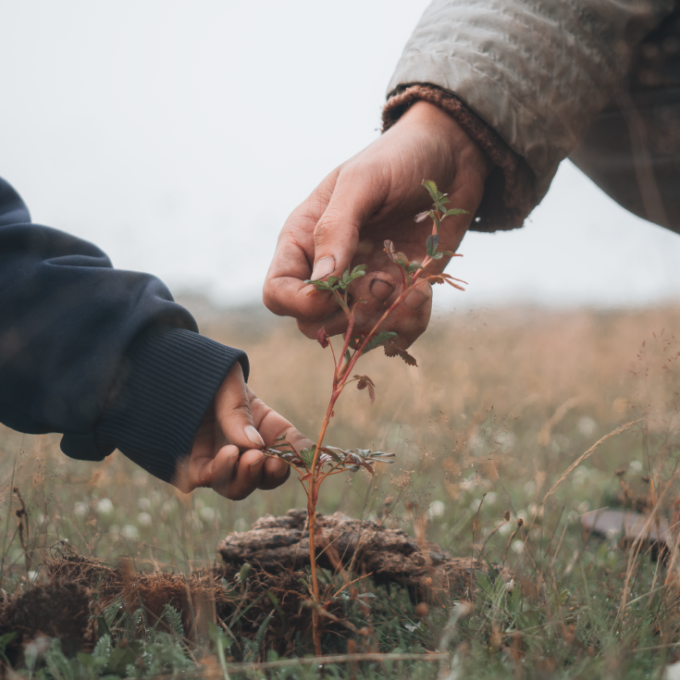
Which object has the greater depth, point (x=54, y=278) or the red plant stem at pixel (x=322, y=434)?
Point (x=54, y=278) is further.
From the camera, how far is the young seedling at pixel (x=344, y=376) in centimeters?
Estimated at 41.9 cm.
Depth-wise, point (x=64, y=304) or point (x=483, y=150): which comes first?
Point (x=64, y=304) is closer.
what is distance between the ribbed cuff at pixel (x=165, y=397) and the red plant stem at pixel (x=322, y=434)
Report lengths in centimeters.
Somewhere around 11.2 cm.
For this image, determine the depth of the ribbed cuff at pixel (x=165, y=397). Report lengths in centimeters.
It's 47.4 cm away.
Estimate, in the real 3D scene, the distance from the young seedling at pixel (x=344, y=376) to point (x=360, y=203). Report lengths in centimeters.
I get 12.3 cm.
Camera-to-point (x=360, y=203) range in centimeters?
48.2 cm from the camera.
